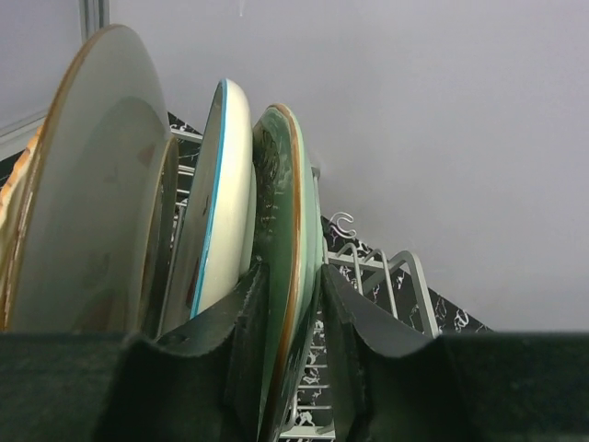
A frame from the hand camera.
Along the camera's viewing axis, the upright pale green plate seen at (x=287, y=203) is 133 mm out.
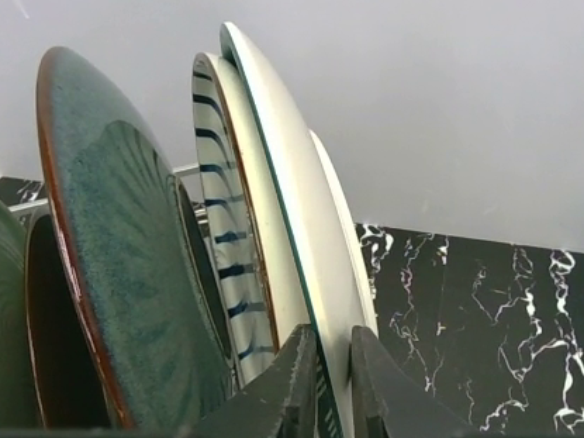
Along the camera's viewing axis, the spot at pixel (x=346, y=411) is 147 mm out.
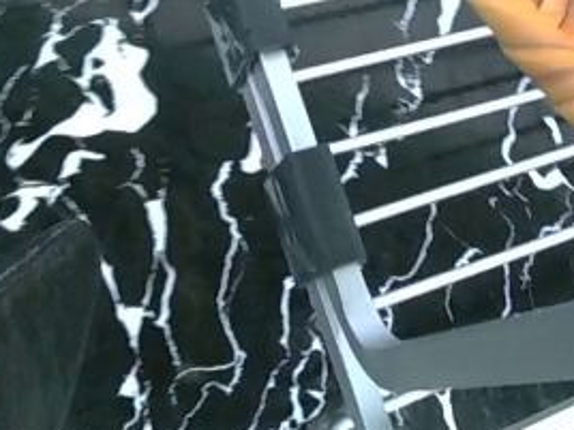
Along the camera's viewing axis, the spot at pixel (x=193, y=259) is 274 mm out.
